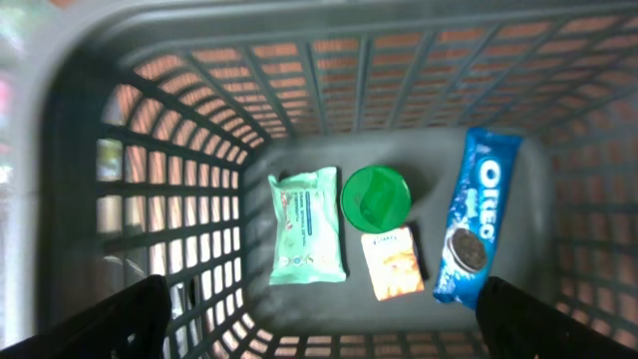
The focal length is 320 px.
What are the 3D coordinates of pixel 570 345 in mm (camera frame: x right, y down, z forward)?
(48, 32, 61)

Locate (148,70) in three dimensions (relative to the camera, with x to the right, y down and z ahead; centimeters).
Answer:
(-10.4, -6.6, 19.2)

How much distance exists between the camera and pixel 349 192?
31.0cm

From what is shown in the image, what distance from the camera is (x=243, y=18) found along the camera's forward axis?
16.3cm

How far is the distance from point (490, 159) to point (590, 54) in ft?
0.535

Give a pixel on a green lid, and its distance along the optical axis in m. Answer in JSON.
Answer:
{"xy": [376, 197], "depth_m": 0.308}

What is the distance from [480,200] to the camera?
361 mm

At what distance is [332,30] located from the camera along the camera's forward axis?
176 millimetres

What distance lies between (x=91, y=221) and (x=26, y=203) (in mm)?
35

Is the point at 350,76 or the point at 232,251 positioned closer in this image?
the point at 350,76

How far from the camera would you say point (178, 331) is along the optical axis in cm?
25.2

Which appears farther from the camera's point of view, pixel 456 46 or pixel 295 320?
pixel 295 320

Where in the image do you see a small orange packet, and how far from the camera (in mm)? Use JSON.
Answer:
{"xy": [391, 261], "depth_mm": 354}

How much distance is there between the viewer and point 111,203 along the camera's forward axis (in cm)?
19.1

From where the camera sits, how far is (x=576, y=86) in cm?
26.5

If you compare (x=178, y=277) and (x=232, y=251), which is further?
(x=232, y=251)

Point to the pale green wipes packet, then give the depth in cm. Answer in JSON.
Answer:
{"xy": [306, 226], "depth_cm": 36.8}

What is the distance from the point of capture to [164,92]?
8.46 inches

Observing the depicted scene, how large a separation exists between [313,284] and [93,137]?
280 mm

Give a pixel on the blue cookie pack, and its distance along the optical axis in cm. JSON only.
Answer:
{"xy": [478, 213], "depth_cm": 36.1}

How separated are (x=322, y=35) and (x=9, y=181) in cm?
16.8
